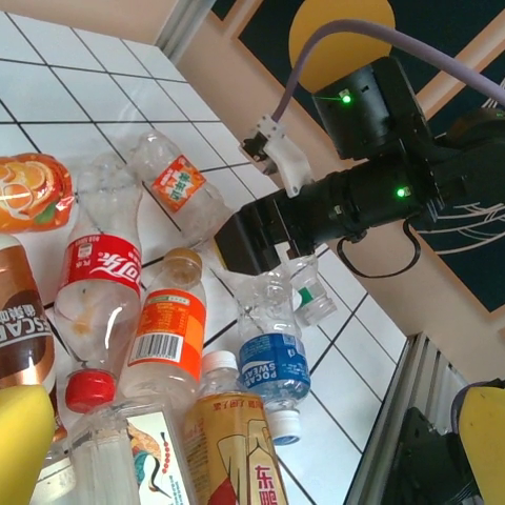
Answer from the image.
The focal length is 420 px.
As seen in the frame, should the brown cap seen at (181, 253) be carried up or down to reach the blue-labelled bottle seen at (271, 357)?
Down.
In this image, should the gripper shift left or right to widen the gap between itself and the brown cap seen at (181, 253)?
Right.
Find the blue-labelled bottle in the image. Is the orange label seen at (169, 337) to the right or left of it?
Left.
